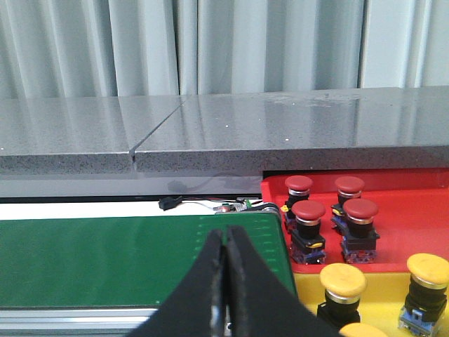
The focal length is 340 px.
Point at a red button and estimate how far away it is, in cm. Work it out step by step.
Pixel: (307, 210)
Edge pixels: (292, 210), (325, 210)
Apparent size = 325 - 292 = 33 px
True size ~ 3.7 cm
Distance = focal length * true size / apparent size = 340 * 3.7 / 33 = 38.1 cm
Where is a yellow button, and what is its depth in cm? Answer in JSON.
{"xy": [342, 279], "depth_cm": 29.1}
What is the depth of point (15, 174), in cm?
61.3
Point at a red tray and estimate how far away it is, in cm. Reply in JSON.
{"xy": [410, 196], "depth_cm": 56.5}
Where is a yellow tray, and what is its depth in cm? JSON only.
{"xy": [382, 300], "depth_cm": 36.3}
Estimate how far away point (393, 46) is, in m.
1.094
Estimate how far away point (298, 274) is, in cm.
37.0
